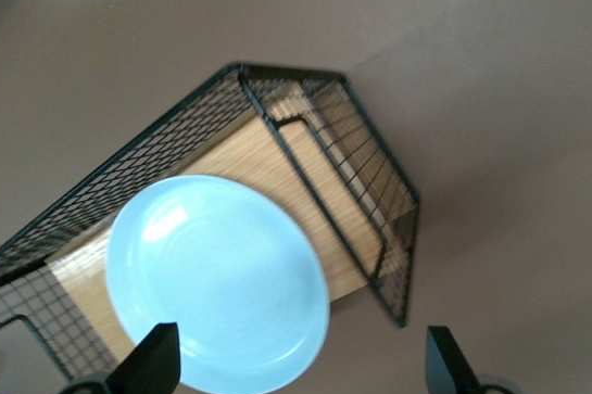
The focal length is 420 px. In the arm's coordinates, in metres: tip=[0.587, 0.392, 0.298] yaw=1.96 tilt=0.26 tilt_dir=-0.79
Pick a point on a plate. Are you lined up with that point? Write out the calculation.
Plate: pixel (208, 257)
Where the gripper would land: (366, 225)
Offset right in the image ≈ -0.116 m
Offset up in the image ≈ -0.027 m
Image right, in the arm's axes = (cos(yaw), sin(yaw)) = (cos(1.96), sin(1.96)) = (-0.379, 0.925)
Image up, in the arm's axes = (-sin(yaw), cos(yaw)) = (-0.925, -0.379)
Move = offset right × image right + offset up × image up = -0.116 × (-0.379, 0.925) + (-0.027) × (-0.925, -0.379) = (0.069, -0.097) m
Target = tip + move = (0.587, 0.392) + (0.069, -0.097) = (0.656, 0.295) m
Distance to move = √(0.069² + (-0.097)²) = 0.119 m
Lined up (within 0.02 m)? 0.119 ≥ 0.02, so no
